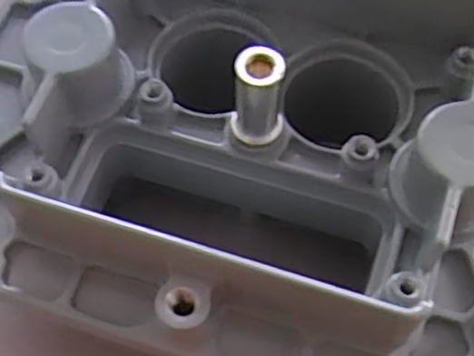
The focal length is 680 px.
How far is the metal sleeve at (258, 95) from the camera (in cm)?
15.3
